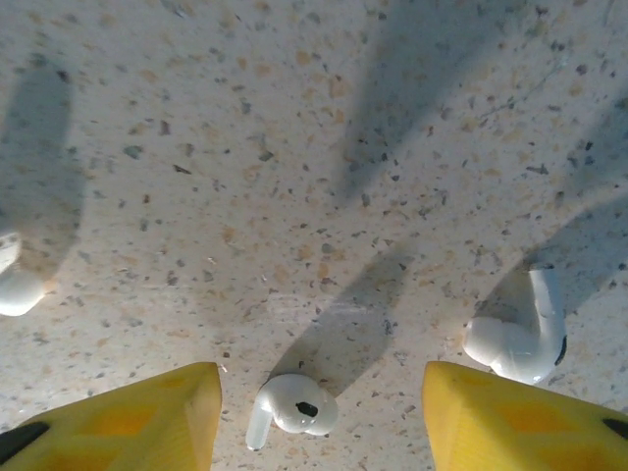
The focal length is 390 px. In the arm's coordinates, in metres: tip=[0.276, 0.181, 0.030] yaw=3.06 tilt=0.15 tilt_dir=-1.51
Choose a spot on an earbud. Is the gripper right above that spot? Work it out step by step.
Earbud: pixel (290, 399)
Spot straight below the gripper: (321, 341)
Offset right in the image ≈ -0.009 m
Offset up in the image ≈ -0.016 m
Image right, in the arm's axes = (cos(yaw), sin(yaw)) = (cos(3.06), sin(3.06)) = (-0.997, 0.082)
Image up, in the arm's axes = (-sin(yaw), cos(yaw)) = (-0.082, -0.997)
Move = offset right × image right + offset up × image up = -0.009 × (-0.997, 0.082) + (-0.016) × (-0.082, -0.997) = (0.010, 0.015) m
Target = tip + move = (0.276, 0.181) + (0.010, 0.015) = (0.286, 0.196) m
Length of the move = √(0.010² + 0.015²) = 0.018 m
Lined up (within 0.02 m)? 0.018 < 0.02, so yes
